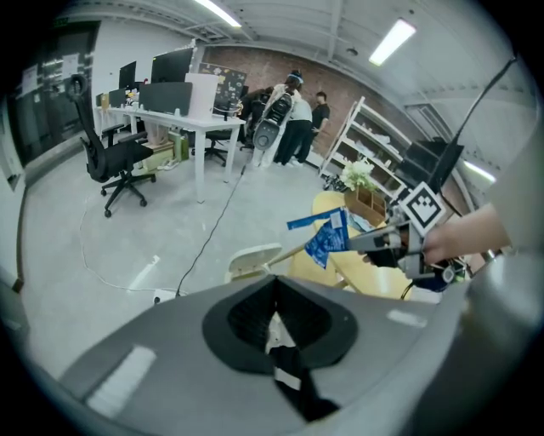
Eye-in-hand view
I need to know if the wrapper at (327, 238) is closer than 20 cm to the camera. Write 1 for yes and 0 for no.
0
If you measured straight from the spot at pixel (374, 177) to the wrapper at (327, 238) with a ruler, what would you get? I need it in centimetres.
The distance is about 375 cm.
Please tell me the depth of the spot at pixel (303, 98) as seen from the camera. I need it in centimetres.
The spot at pixel (303, 98) sits about 252 cm away.
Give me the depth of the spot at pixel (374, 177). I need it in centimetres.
Roughly 280 cm.
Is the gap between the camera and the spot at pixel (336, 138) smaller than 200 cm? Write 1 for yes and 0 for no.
0
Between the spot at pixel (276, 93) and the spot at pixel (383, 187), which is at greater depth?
The farther one is the spot at pixel (383, 187).
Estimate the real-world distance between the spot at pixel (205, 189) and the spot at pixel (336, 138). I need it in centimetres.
About 325 cm.
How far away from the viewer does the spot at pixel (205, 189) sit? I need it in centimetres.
Somewhere near 134 cm.
